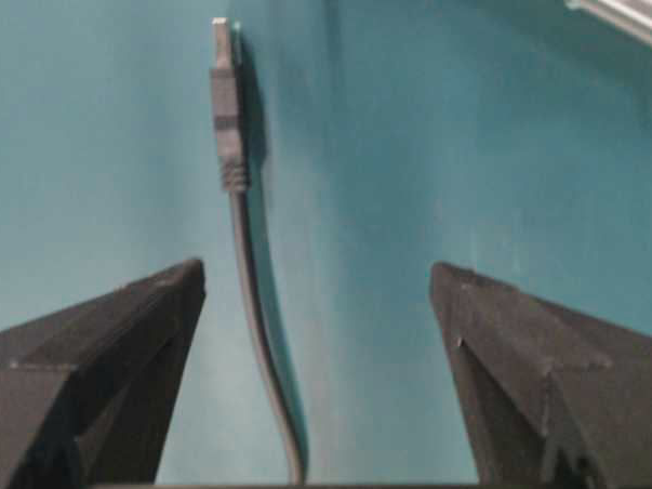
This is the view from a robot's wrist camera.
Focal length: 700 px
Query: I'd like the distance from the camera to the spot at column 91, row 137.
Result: About 21.7 cm from the camera.
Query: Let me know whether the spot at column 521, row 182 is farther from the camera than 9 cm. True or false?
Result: true
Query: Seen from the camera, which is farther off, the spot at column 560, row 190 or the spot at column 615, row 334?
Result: The spot at column 560, row 190 is further.
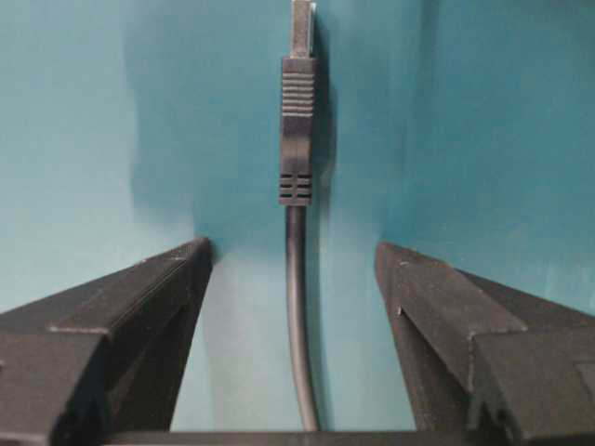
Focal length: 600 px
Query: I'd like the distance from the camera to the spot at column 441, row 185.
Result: About 15.6 cm from the camera.
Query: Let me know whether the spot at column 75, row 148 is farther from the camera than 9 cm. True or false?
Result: true
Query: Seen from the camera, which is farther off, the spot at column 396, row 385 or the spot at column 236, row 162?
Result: The spot at column 396, row 385 is further.
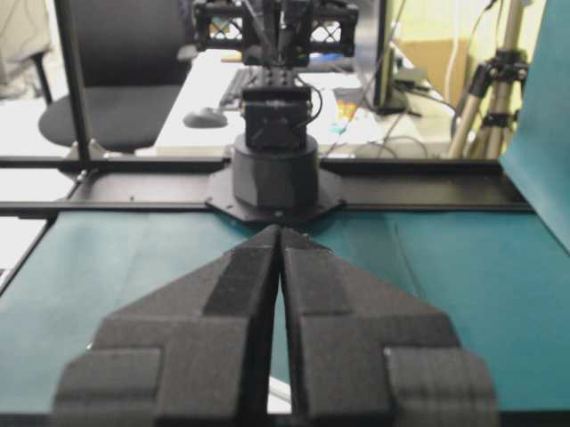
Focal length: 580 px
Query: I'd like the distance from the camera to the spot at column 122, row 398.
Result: About 7.8 cm from the camera.
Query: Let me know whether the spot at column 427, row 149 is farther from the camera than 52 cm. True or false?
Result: true
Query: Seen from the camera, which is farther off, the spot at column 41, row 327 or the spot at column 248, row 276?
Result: The spot at column 41, row 327 is further.
